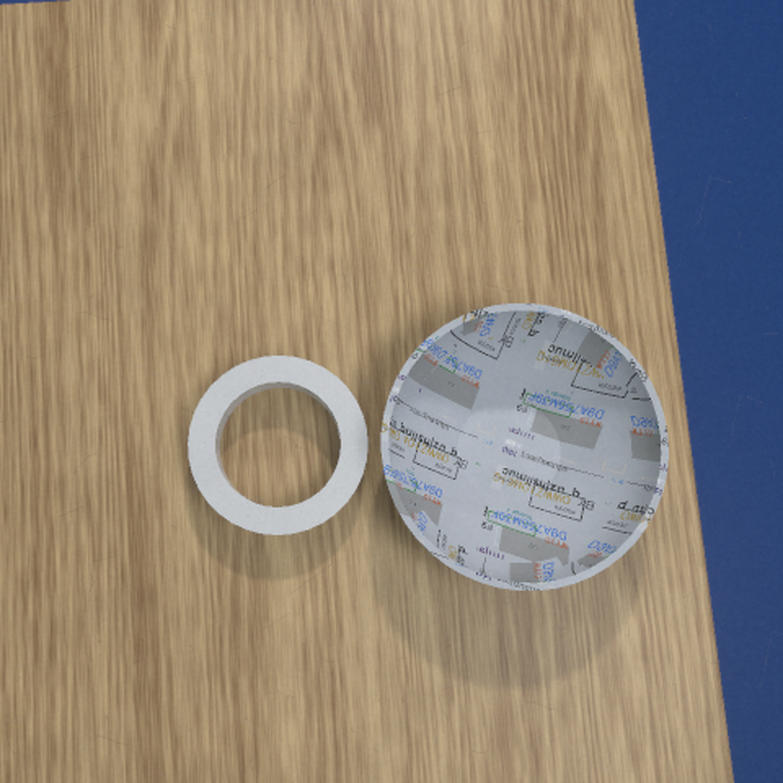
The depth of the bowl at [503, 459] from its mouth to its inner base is 4.8 centimeters.
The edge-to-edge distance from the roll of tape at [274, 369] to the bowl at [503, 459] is 1.7 centimeters.
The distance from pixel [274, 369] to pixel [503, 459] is 15.4 centimeters.
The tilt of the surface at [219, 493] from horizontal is 1°.
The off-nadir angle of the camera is 9°.
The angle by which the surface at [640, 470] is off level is 56°.
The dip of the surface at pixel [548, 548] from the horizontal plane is 44°.
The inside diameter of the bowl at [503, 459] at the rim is 15.8 centimeters.
